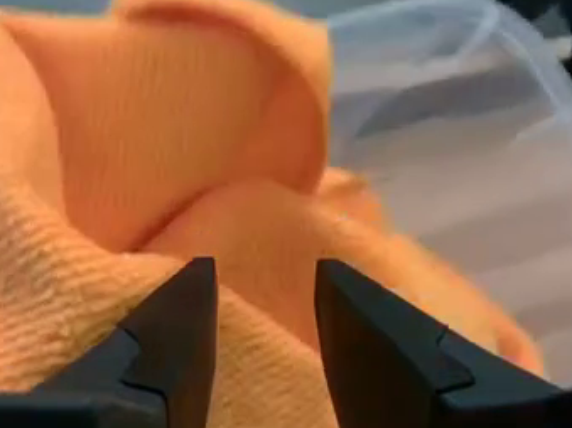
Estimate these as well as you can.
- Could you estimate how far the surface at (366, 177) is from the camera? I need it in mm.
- 323 millimeters
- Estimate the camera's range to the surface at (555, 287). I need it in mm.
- 345 millimeters
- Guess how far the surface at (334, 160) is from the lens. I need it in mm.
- 318 millimeters
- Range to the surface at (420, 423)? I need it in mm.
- 66 millimeters
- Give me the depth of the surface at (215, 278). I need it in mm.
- 97 millimeters
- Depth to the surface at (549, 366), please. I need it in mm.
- 328 millimeters
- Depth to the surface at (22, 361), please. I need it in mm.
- 92 millimeters
